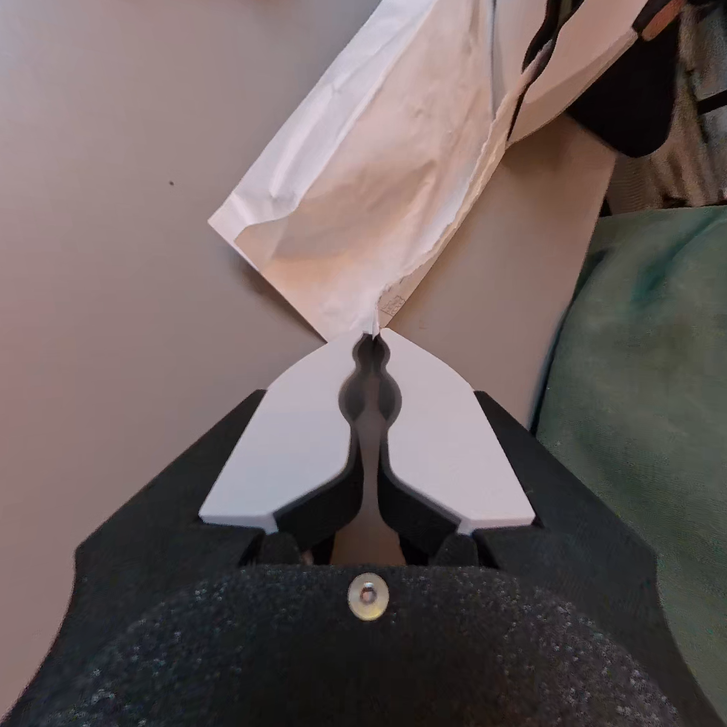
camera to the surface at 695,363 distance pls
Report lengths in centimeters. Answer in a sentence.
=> From the viewpoint of this photo, the surface at 695,363 is 17.8 cm away.
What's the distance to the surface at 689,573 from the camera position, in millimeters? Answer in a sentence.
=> In this image, the depth of the surface at 689,573 is roughly 151 mm.
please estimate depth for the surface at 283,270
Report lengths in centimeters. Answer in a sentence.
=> The surface at 283,270 appears at a camera distance of 12.0 cm.
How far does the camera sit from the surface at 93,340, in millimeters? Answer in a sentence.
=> The surface at 93,340 lies at roughly 99 mm from the camera.
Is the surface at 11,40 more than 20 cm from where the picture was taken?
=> No
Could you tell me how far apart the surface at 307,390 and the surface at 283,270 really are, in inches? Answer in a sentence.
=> From the surface at 307,390 to the surface at 283,270 it is 1.9 in.
